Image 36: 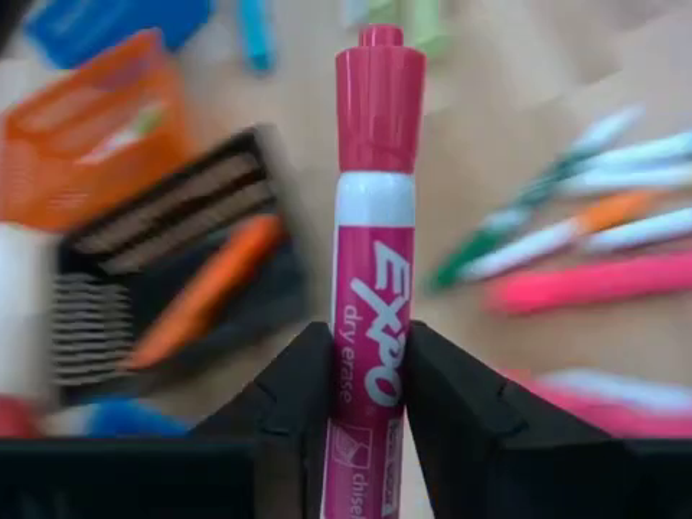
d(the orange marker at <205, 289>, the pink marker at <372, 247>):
20 cm
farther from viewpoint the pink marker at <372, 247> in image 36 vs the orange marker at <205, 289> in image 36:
The orange marker
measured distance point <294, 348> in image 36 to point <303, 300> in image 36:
18 cm
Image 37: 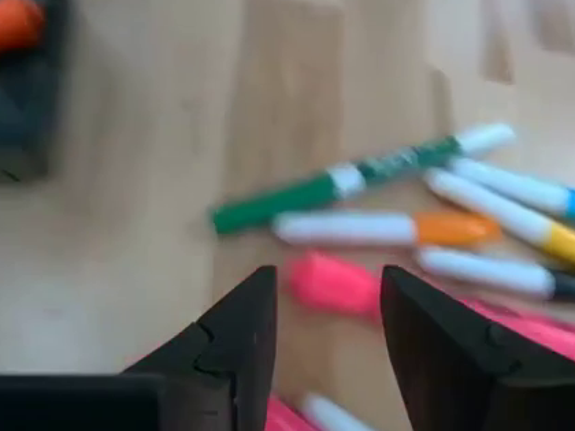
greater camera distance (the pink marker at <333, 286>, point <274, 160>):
Point <274, 160>
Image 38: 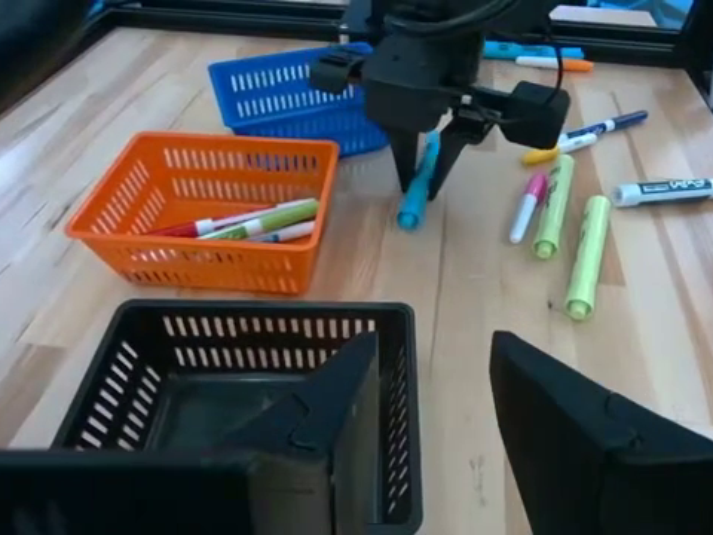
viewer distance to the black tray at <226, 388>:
28 cm
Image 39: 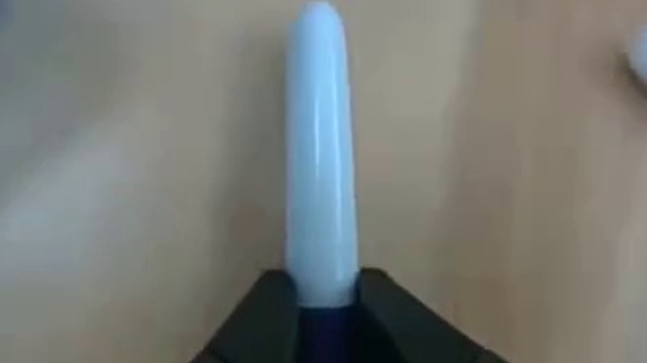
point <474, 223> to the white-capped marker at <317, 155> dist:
3 cm
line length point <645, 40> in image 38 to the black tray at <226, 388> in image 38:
62 cm
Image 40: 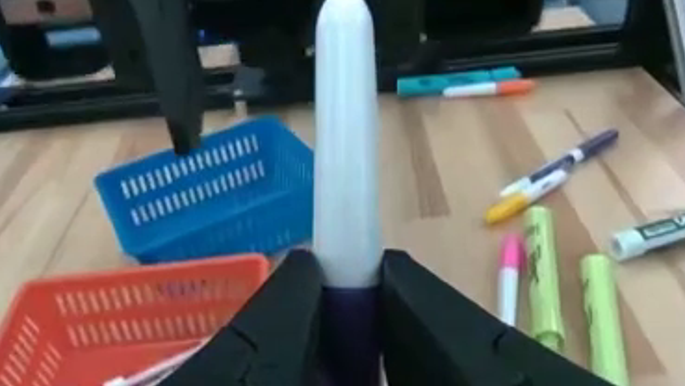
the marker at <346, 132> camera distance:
10 cm
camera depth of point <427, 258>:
43 cm
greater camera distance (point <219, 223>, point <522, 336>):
Point <219, 223>
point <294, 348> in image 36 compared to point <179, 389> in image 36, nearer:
Point <294, 348> in image 36
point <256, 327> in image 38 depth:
26 cm
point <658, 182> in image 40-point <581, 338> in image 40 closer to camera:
Point <581, 338> in image 40
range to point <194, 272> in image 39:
10 cm
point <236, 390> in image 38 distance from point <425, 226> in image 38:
18 cm
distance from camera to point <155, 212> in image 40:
48 cm
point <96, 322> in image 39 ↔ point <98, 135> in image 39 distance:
3 cm
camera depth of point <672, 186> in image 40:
47 cm
